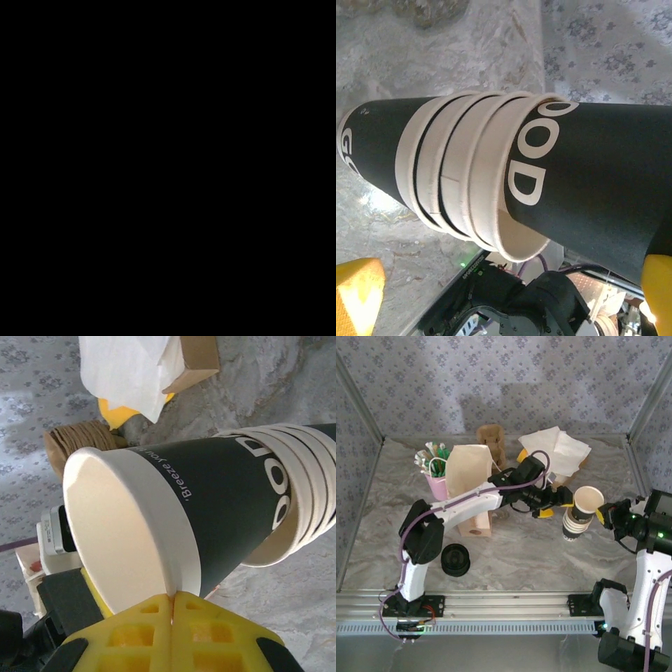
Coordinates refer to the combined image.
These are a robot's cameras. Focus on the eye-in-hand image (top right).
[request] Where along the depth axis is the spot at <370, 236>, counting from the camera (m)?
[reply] 0.247
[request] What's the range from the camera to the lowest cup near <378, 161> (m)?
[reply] 0.159
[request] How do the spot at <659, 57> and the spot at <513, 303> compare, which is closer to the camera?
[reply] spot at <513, 303>
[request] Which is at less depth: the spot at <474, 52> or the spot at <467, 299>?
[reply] spot at <474, 52>
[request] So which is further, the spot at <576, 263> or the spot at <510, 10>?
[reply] spot at <576, 263>
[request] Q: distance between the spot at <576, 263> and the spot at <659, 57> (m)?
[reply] 0.495
